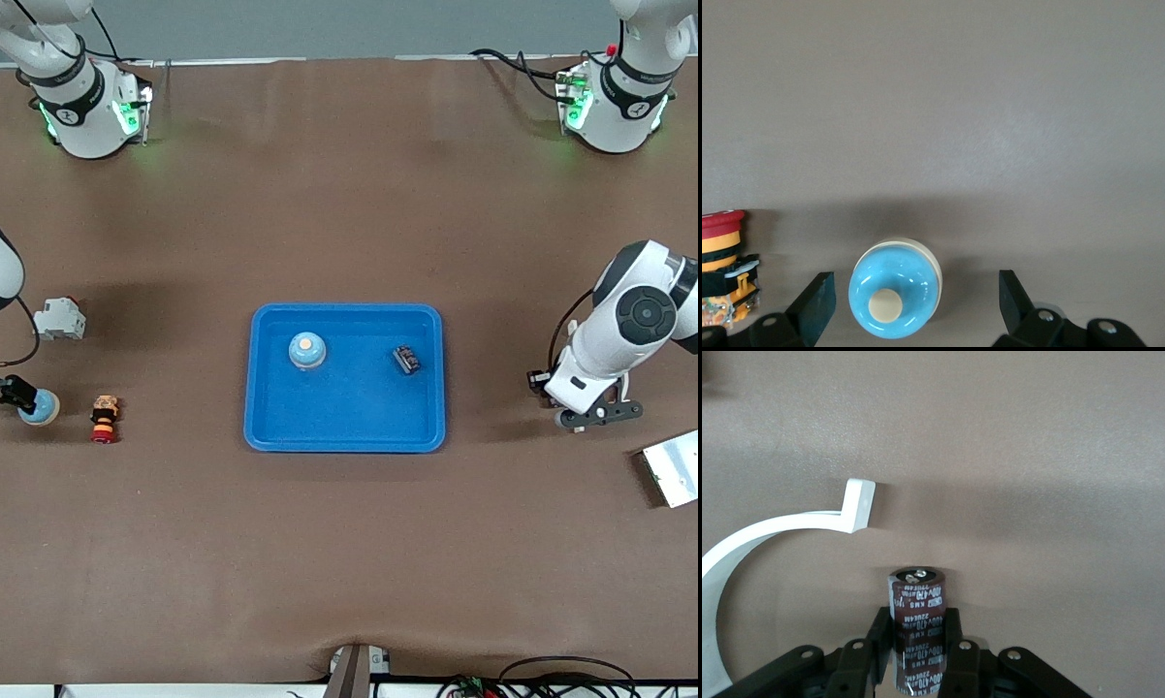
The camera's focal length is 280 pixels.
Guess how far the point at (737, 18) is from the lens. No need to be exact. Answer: 215 mm
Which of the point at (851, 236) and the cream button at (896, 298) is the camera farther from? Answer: The point at (851, 236)
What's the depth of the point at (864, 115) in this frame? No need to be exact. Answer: 208 mm
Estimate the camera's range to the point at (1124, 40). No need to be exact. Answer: 198 mm
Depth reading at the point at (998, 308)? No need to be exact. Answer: 201 mm
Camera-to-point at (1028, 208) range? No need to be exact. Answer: 200 mm
